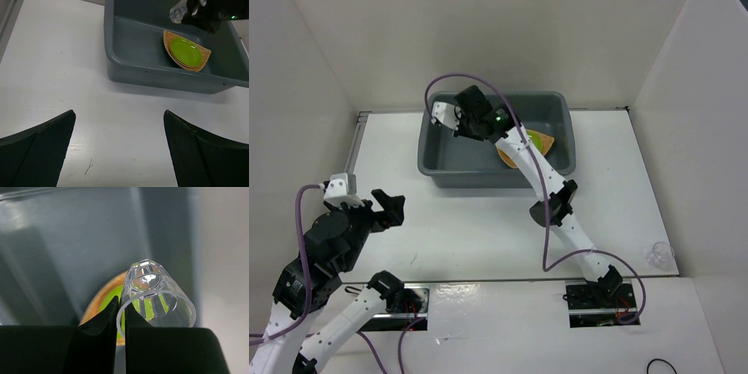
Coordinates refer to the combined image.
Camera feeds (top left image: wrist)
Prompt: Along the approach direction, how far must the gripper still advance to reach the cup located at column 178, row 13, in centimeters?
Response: 32.9 centimeters

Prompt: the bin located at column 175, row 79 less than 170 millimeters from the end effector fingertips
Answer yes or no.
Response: no

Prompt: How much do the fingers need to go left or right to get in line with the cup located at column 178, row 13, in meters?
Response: 0.142 meters right

